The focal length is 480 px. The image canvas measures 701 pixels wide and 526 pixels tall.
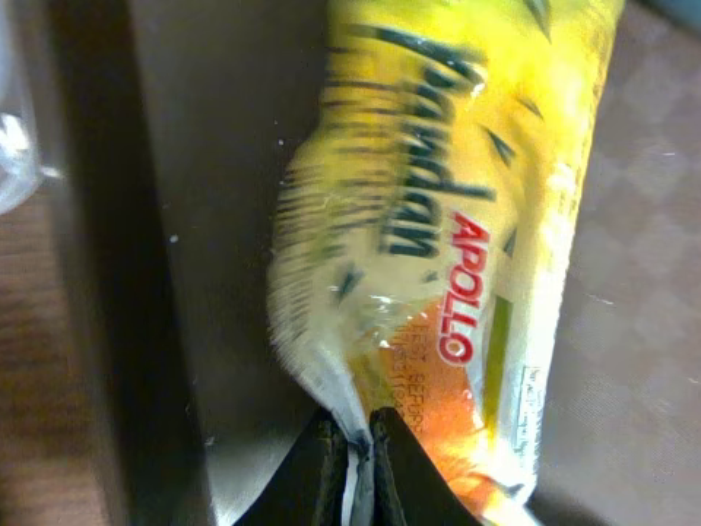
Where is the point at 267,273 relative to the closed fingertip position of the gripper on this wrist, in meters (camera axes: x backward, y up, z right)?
(-0.003, 0.032, -0.016)

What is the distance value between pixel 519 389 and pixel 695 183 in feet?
0.214

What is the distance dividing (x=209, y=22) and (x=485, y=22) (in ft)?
0.175

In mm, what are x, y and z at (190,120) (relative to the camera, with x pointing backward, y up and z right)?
(-93, 28, -31)

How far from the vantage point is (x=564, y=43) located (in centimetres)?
9.5

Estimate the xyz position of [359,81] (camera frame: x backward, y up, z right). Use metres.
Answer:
(-0.089, 0.034, 0.002)

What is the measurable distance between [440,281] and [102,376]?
7.0cm

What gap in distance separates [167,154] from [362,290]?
0.153 feet

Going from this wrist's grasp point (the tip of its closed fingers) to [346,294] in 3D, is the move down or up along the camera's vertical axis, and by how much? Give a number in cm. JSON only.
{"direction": "up", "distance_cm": 2.8}

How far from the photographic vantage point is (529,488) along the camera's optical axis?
0.108 meters

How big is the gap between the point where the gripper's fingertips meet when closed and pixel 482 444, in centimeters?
3.0

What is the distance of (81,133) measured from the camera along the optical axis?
0.088 m

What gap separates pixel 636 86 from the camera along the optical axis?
106mm

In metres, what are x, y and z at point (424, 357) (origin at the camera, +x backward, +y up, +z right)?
(-0.094, -0.019, 0.015)

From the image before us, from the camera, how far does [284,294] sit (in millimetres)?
92

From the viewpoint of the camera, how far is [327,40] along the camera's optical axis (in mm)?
94

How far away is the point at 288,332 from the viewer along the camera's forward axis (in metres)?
0.092

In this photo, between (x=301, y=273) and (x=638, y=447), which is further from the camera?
(x=638, y=447)

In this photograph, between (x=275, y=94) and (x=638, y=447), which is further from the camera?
(x=638, y=447)

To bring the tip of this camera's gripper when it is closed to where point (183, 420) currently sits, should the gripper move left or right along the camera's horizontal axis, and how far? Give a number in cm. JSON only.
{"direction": "left", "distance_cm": 3.4}

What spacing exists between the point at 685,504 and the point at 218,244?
13.2 cm

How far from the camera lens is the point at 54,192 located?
90mm

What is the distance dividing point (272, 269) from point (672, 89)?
9.9cm

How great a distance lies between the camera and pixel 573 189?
0.324 ft
